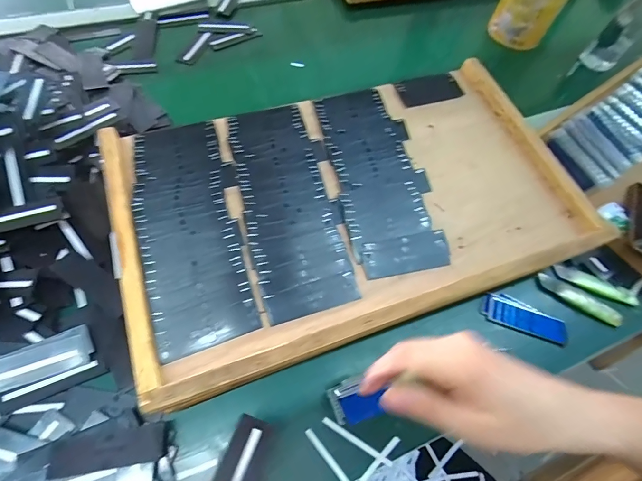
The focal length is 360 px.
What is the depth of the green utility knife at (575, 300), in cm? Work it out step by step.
Edge pixels: (537, 276), (622, 322)
Real span parallel to the image plane ≈ 12.1 cm
Span in the image = √((622 − 537)² + (322 − 276)²) = 97 px
Distance = focal length × real span / span in the image = 360 × 12.1 / 97 = 44.9 cm
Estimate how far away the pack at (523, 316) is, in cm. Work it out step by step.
Edge pixels: (480, 305), (567, 338)
Real span parallel to the image plane ≈ 11.1 cm
Span in the image = √((567 − 480)² + (338 − 305)²) = 93 px
Distance = focal length × real span / span in the image = 360 × 11.1 / 93 = 43.0 cm
